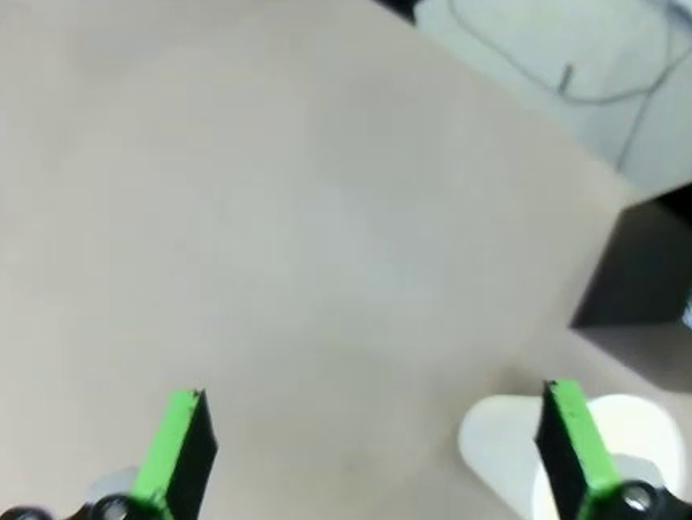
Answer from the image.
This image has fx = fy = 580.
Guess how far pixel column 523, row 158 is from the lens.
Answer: 17.4 in.
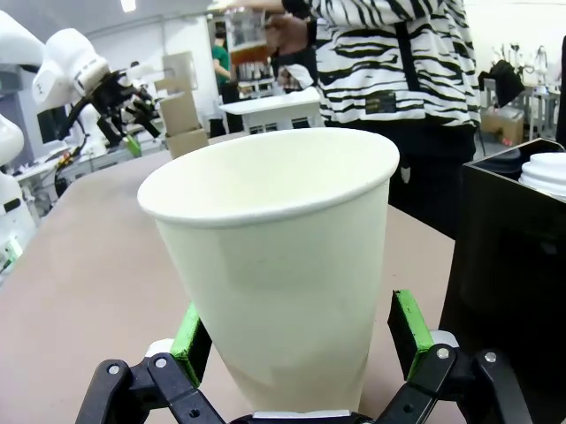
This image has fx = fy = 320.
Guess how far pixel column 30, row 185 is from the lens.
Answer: 73.0 in.
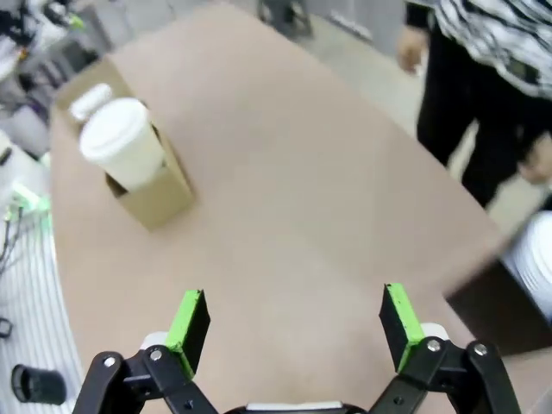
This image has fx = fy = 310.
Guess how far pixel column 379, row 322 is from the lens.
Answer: 13.0 in.
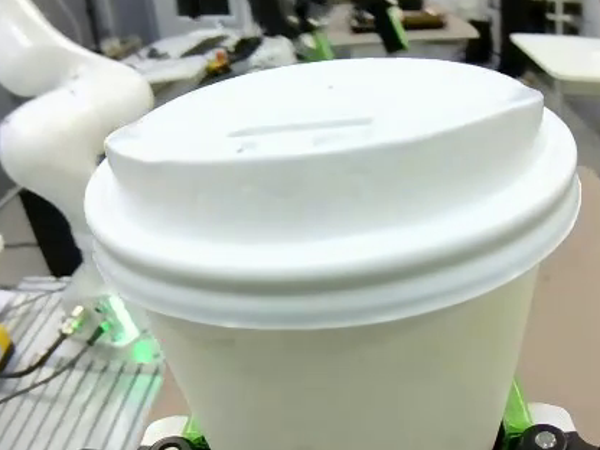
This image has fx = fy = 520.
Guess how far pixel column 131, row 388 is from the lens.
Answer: 28.1 in.
